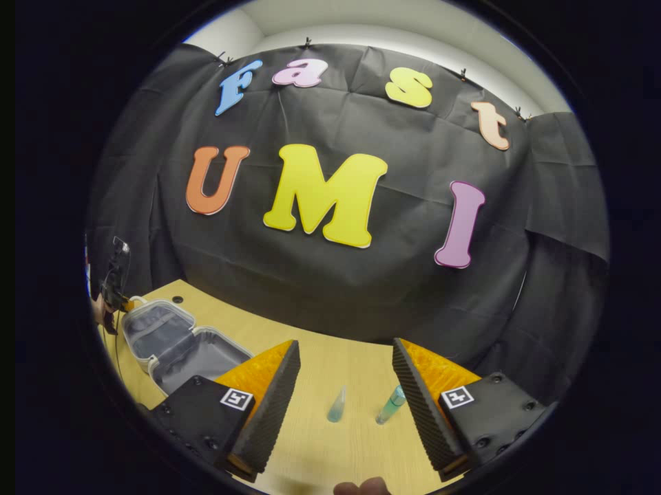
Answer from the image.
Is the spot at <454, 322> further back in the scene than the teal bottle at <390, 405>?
yes

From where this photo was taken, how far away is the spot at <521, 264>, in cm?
69.8

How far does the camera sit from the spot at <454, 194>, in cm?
62.6

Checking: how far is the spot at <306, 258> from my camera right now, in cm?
70.2

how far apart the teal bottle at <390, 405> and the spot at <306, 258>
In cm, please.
53.8

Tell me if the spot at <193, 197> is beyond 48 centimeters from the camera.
yes

